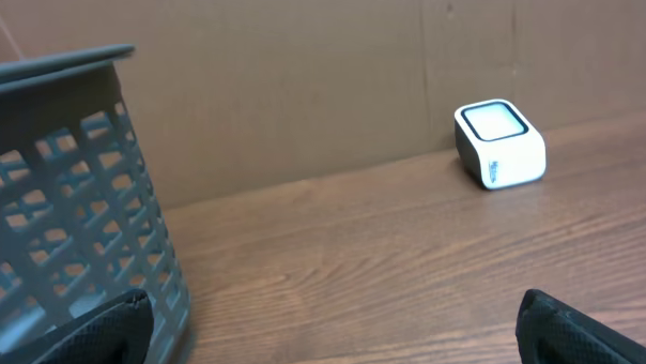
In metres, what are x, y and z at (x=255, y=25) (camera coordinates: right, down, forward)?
(-0.106, -0.246, 0.548)

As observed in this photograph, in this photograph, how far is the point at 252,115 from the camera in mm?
610

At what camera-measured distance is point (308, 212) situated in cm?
53.9

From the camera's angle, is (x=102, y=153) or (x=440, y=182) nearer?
(x=102, y=153)

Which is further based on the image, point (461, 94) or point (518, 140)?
point (461, 94)

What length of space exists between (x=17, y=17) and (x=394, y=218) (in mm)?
658

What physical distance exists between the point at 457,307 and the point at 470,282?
3.7cm

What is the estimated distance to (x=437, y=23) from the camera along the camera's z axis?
0.540 meters

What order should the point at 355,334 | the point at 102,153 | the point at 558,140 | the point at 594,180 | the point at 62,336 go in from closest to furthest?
the point at 62,336, the point at 102,153, the point at 355,334, the point at 594,180, the point at 558,140

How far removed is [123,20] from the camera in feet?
1.801

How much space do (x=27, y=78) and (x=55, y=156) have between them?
4.4 cm

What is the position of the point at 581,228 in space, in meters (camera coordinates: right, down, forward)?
(0.285, 0.051, 0.374)

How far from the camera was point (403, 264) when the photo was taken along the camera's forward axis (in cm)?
38.7

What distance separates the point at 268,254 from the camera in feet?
1.522

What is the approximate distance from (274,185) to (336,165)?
122 mm

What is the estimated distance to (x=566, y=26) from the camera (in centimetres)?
53.7

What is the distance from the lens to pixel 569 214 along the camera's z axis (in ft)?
1.312

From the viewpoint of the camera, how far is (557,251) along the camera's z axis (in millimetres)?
353

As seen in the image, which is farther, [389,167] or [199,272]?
[389,167]

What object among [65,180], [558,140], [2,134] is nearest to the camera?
[2,134]

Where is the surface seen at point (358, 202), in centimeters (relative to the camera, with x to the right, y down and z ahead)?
(5.5, 3.2, 52.9)

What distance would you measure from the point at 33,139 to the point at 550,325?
237mm

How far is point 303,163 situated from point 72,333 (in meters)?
0.582
